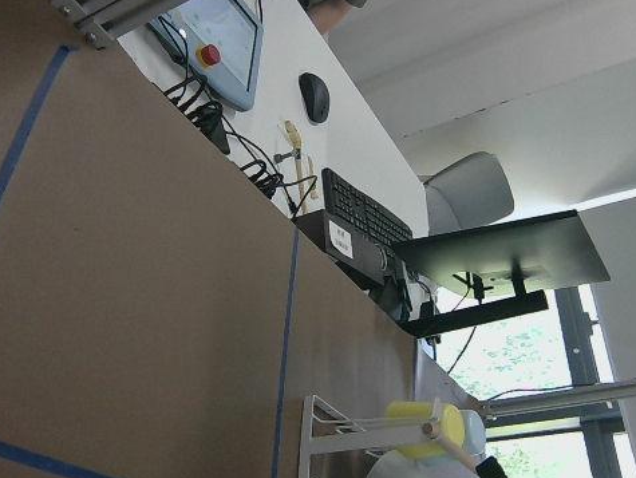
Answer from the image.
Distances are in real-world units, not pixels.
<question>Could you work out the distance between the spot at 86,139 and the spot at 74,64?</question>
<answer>About 0.073 m</answer>
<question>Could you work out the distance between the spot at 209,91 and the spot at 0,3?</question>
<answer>About 0.440 m</answer>
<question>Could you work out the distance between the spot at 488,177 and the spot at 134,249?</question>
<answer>About 1.970 m</answer>
